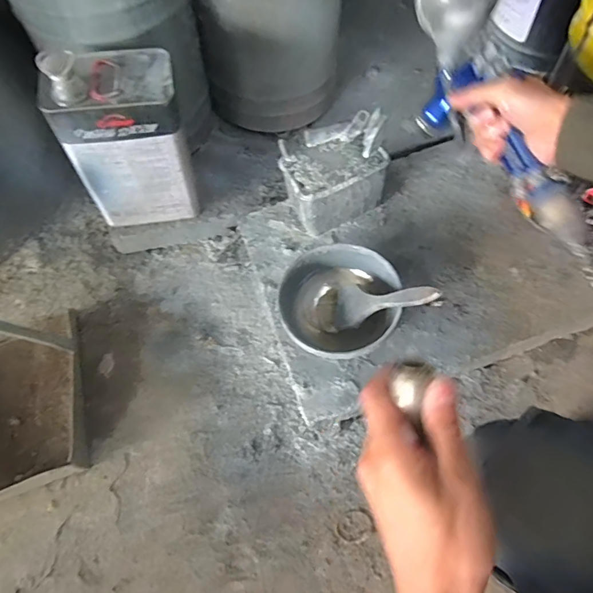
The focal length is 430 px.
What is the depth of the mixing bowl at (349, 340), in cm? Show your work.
Edge pixels: (279, 309), (402, 309)
Physical span ≈ 18.1 cm
Span in the image = 402 - 279 = 123 px
Depth = focal length · physical span / span in the image = 430 · 18.1 / 123 = 63.3 cm
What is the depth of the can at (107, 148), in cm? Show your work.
Edge pixels: (116, 50), (116, 227)
Physical span ≈ 27.2 cm
Span in the image = 227 - 50 = 177 px
Depth = focal length · physical span / span in the image = 430 · 27.2 / 177 = 66.1 cm
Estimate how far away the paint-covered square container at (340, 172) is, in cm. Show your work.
Edge pixels: (287, 191), (389, 155)
Physical span ≈ 17.7 cm
Span in the image = √((389 - 287)² + (191 - 155)²) = 108 px
Depth = focal length · physical span / span in the image = 430 · 17.7 / 108 = 70.5 cm
